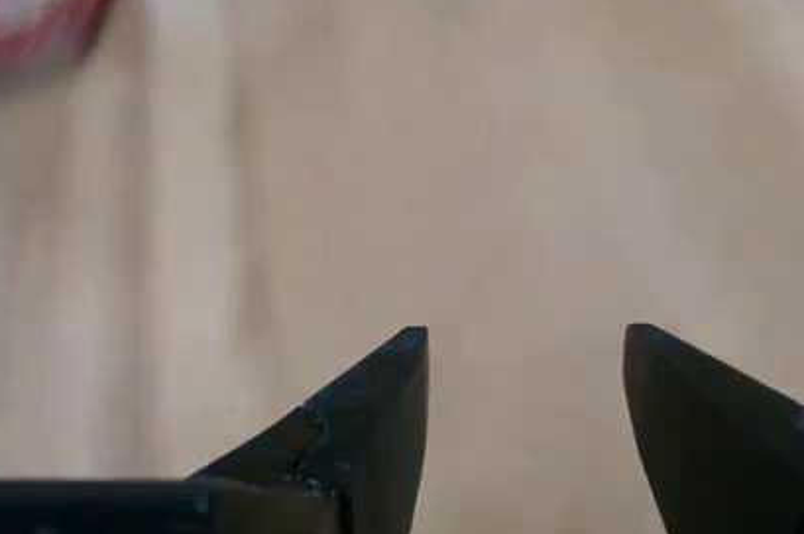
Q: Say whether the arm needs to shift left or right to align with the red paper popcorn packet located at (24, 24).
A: Should be left.
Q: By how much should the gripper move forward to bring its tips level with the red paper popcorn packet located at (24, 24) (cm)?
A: Around 24.1 cm forward.
